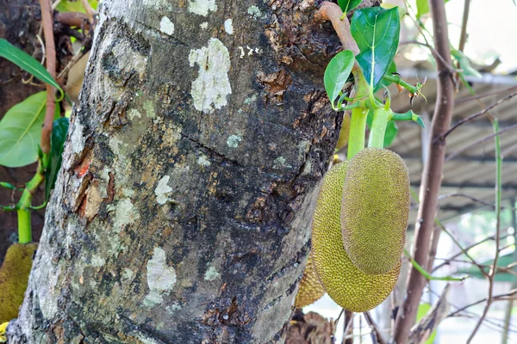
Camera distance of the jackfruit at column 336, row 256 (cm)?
128.0 cm.

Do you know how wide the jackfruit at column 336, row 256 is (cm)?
13.3 cm.

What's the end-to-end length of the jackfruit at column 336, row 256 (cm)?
21.5 cm.

